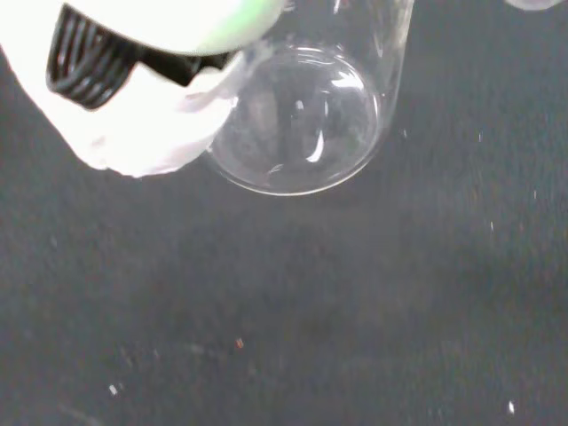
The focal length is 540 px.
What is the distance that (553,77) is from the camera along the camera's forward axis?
9.77 inches

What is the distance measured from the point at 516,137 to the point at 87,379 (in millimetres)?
186

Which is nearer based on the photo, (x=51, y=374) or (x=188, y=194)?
(x=51, y=374)

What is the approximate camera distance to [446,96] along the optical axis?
9.49 inches

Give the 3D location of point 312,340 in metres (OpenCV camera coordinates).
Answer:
(0.008, 0.040, 0.173)

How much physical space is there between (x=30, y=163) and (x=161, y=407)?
4.58 inches

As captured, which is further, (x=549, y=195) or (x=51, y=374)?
(x=549, y=195)

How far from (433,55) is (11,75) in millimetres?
195

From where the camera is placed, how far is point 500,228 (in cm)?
19.8

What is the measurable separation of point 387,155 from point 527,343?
0.288 ft

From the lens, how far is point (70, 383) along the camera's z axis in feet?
0.542

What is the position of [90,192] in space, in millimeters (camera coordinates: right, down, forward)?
(-75, -8, 209)

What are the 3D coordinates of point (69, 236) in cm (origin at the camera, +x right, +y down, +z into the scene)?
(-7.8, 0.8, 19.7)

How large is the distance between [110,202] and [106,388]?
0.071 meters

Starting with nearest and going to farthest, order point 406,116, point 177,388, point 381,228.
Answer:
point 177,388 < point 381,228 < point 406,116

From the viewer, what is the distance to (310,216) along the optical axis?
201 mm

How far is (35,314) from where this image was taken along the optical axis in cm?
17.9

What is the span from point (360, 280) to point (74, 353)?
95 mm

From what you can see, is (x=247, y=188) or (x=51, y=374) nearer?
(x=51, y=374)

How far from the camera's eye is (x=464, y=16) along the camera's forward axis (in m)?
0.277

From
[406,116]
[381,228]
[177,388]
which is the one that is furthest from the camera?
[406,116]

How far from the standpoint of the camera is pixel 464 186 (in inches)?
8.27

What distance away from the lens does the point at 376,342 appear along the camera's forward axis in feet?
0.566
